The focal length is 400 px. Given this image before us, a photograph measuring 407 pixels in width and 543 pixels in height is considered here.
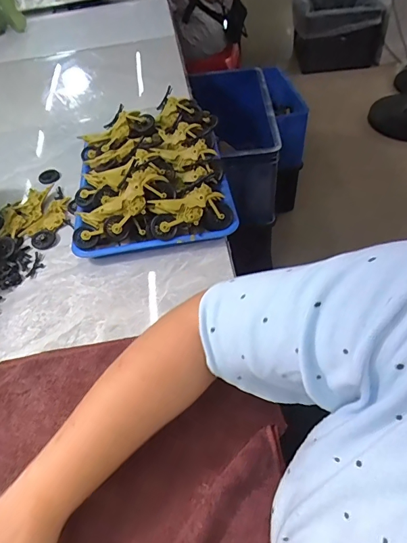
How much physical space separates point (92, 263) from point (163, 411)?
12.54 inches

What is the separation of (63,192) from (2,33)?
3.398 ft

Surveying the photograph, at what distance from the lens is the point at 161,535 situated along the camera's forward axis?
1.184ft

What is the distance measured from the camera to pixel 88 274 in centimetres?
59.8

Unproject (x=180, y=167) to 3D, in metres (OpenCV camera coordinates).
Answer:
(-0.037, -0.169, 0.651)

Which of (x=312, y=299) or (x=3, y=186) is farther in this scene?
(x=3, y=186)

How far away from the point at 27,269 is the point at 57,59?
962mm

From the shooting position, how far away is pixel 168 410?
0.36 metres

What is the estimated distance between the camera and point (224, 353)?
347mm

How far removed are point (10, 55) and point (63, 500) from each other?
1413mm

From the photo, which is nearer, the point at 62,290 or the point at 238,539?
the point at 238,539

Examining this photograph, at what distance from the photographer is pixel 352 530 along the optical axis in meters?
0.25

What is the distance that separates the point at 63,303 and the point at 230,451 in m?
0.31

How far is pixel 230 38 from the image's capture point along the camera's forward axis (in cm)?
191.2

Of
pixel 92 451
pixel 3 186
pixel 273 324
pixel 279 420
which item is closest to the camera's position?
pixel 273 324

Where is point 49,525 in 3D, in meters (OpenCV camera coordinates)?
(-0.121, 0.199, 0.313)

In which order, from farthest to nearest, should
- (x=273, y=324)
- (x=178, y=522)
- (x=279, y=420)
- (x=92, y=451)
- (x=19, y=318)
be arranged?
(x=19, y=318)
(x=279, y=420)
(x=178, y=522)
(x=92, y=451)
(x=273, y=324)

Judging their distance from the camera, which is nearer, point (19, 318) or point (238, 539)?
point (238, 539)

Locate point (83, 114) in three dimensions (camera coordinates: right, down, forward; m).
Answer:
(-0.287, -0.375, 0.956)

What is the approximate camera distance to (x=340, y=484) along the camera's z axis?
10.58 inches

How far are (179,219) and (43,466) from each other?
35.1 centimetres

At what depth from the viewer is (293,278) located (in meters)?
0.31

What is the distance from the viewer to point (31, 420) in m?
0.45
